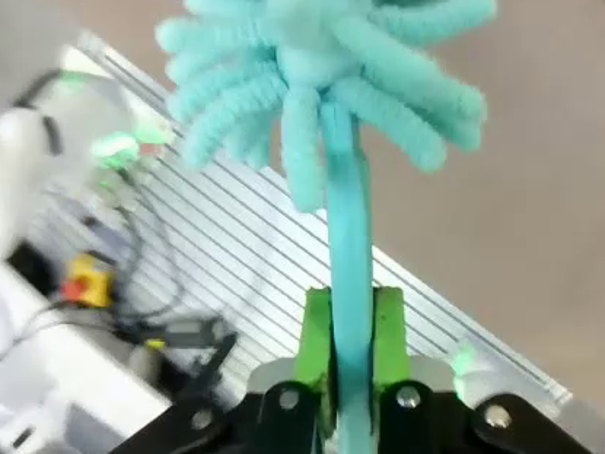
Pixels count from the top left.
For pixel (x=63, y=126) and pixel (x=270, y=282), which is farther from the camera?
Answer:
Pixel (x=270, y=282)
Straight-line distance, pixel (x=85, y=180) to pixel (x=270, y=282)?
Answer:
350 millimetres
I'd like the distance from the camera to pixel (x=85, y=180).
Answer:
803 millimetres
